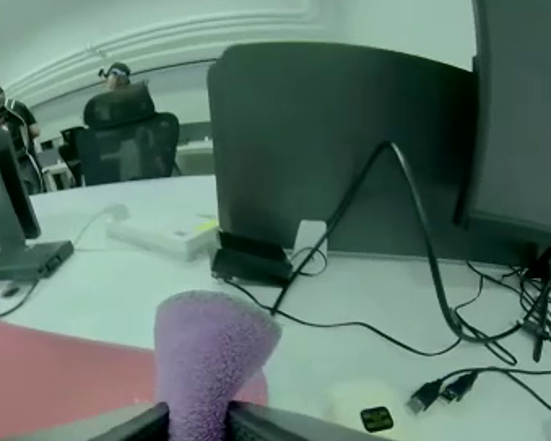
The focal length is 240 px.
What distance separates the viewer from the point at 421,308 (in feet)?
0.85

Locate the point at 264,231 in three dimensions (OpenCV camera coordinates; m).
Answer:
(-0.014, 0.014, 0.321)

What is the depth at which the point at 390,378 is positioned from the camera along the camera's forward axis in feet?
0.57

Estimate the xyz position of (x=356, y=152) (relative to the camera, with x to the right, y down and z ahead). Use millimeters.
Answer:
(91, -76, 285)

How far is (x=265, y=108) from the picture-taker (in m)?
0.27

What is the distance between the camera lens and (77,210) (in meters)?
0.56

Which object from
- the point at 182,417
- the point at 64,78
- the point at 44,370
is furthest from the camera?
the point at 64,78

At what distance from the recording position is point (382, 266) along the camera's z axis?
1.093ft

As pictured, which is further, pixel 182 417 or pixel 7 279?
pixel 7 279

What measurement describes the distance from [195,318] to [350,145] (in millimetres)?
252

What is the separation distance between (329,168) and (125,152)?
3.108 ft

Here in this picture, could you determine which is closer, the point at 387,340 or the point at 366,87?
the point at 387,340

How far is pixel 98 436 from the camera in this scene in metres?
0.04

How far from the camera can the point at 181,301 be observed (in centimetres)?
9.9

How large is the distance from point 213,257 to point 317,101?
197mm

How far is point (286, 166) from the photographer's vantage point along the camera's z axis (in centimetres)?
29.0

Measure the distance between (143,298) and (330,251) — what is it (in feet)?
0.83

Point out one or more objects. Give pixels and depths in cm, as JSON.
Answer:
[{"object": "purple cloth", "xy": [200, 391], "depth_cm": 7.5}]
